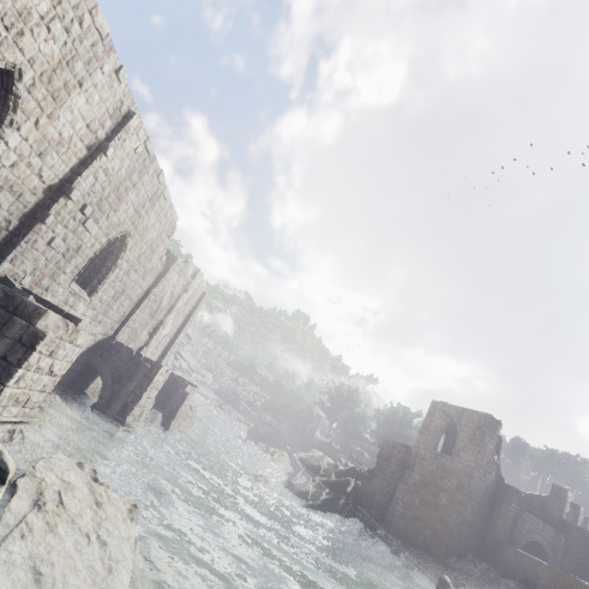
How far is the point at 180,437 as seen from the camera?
2737 centimetres

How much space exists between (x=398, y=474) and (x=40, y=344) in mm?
32775

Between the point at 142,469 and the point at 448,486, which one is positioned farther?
the point at 448,486

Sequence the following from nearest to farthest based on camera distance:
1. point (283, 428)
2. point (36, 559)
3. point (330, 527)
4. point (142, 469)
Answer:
point (36, 559)
point (142, 469)
point (330, 527)
point (283, 428)

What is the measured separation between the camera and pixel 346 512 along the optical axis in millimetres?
32069

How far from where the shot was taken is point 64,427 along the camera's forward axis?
15347 mm

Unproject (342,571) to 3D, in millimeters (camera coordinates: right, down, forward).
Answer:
(2843, 15838, 21654)

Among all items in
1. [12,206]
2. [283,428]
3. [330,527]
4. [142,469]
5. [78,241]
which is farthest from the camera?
[283,428]

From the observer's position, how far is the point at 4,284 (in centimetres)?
1108

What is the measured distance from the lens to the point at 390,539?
28461mm

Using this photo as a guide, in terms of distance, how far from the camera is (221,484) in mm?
24581

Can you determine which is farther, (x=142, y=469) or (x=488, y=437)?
(x=488, y=437)

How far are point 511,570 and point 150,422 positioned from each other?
2637 cm

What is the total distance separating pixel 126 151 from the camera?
13840 millimetres

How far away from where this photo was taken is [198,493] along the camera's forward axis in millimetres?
20199

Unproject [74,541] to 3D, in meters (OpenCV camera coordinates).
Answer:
(-4.66, 5.33, 8.64)

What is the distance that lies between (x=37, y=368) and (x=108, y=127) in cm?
764

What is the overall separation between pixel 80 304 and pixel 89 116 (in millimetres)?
7987

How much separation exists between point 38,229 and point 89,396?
1177 cm

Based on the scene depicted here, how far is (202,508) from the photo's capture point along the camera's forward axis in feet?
61.1

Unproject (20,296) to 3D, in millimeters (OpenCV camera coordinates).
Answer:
(-7185, 77, 10818)

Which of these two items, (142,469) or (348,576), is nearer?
(142,469)

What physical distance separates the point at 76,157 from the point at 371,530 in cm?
3098
